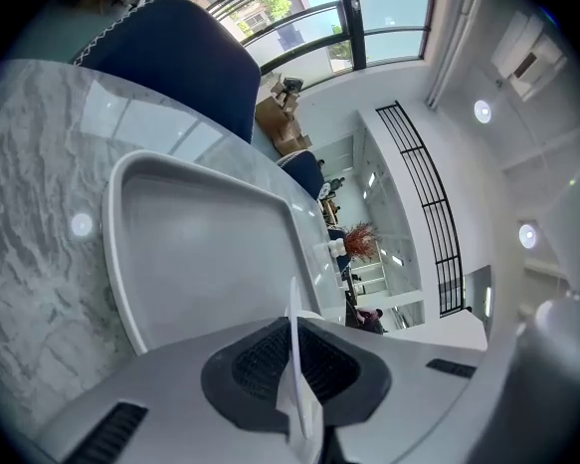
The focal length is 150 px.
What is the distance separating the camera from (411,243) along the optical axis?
308.4cm

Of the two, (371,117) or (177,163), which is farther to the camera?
(371,117)

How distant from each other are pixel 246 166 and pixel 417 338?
4.21 metres

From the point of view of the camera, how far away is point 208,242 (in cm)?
13.6

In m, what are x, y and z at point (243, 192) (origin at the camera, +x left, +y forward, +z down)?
(0.065, 0.204, -0.056)

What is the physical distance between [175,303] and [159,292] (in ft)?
0.05

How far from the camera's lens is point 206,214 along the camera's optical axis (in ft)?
0.47

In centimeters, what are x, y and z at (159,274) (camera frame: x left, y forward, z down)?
(9.3, 8.5, 2.9)

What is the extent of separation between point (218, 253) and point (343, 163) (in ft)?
18.25

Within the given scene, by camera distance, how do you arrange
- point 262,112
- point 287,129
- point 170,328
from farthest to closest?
point 287,129 > point 262,112 > point 170,328

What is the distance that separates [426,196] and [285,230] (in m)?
4.28

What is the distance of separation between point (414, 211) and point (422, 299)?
217.1 cm

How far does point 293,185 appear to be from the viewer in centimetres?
56.5

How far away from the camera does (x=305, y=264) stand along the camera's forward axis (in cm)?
30.8

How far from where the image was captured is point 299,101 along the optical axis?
2847 mm

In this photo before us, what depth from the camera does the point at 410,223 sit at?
302.5cm

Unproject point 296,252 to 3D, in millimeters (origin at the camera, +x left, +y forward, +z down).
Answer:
(-14, 304, 42)

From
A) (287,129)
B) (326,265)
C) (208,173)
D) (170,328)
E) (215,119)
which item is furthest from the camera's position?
(287,129)

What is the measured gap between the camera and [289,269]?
10.23 inches

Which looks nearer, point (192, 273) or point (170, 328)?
point (170, 328)

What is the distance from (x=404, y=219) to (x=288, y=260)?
4069 mm

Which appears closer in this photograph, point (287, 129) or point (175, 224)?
point (175, 224)

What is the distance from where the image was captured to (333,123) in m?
3.66
